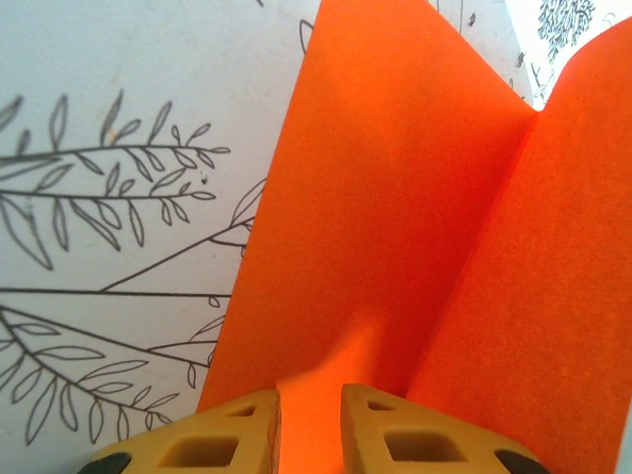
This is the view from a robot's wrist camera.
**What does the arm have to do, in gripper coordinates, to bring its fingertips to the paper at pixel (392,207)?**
Right 1.6 centimetres, up 4.3 centimetres, forward 1.2 centimetres

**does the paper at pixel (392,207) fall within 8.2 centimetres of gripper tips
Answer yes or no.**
Yes

